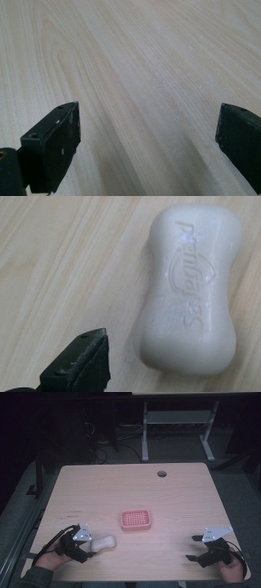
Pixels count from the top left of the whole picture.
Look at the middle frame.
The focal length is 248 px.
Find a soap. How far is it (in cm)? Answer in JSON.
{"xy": [190, 287], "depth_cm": 11.7}
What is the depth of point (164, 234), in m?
0.127
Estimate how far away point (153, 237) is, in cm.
13.3
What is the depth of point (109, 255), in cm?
16.2
